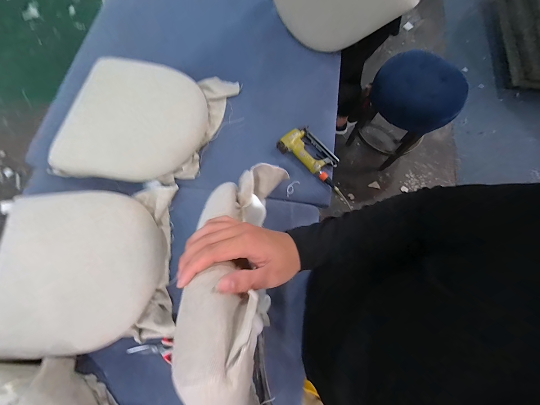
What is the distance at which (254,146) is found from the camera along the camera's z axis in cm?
94.7

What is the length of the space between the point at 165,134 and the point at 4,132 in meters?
1.857

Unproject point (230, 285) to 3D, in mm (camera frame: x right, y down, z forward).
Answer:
(-41, 86, 244)

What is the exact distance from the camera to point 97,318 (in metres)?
0.644

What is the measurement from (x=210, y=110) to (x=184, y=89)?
0.359 feet

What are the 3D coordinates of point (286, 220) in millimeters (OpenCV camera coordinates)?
(57, 60, 802)

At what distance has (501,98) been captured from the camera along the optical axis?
5.661ft

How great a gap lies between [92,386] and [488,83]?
107.89 inches

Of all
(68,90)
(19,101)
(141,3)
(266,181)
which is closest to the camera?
(266,181)

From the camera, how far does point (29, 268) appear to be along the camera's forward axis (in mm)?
654

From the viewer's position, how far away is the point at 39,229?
0.697 meters

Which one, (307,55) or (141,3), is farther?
(141,3)

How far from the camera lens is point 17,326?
24.20 inches

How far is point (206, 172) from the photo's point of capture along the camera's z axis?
841mm

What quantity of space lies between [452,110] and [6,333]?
1907mm

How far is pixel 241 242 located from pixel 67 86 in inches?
45.98

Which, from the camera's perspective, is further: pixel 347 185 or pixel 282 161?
pixel 347 185

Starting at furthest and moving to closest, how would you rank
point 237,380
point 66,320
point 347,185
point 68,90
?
point 347,185
point 68,90
point 66,320
point 237,380

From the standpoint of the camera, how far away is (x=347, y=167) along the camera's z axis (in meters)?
1.673

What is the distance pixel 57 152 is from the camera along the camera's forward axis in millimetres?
773

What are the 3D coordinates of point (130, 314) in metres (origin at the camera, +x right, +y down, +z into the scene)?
(-0.386, 0.310, 0.659)

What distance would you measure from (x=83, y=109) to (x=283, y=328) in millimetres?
952

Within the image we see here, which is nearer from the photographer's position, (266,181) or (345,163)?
(266,181)
